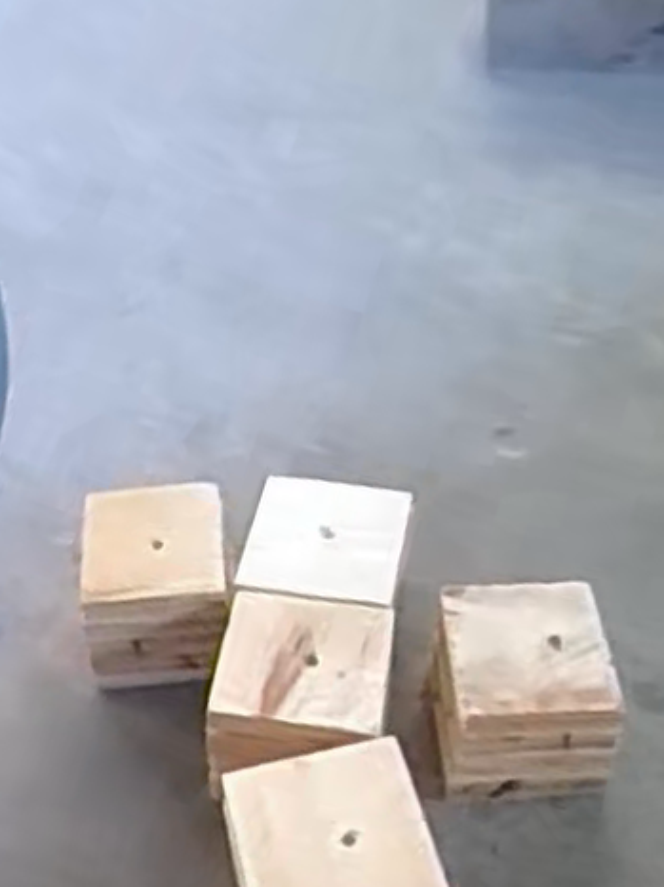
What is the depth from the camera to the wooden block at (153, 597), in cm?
80.3
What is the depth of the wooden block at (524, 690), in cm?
74.5
